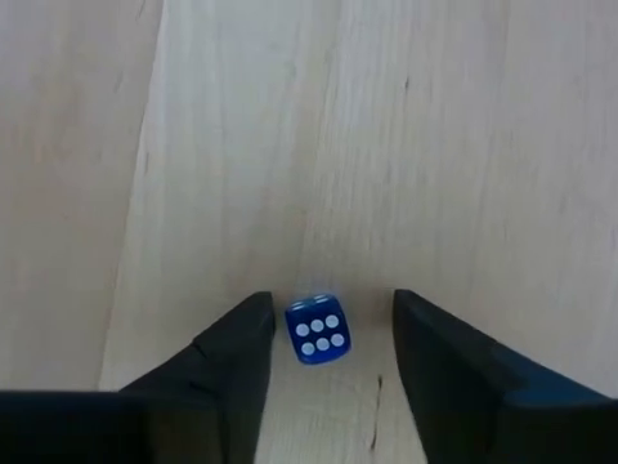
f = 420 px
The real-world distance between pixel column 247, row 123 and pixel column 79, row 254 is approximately 4.9 cm.
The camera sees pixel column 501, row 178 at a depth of 10.6 cm.
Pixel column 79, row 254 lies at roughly 9.3 cm from the camera.
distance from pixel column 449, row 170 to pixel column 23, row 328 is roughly 10.7 cm
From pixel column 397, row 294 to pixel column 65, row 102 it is 9.0 cm.
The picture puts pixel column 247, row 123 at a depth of 9.7 cm.
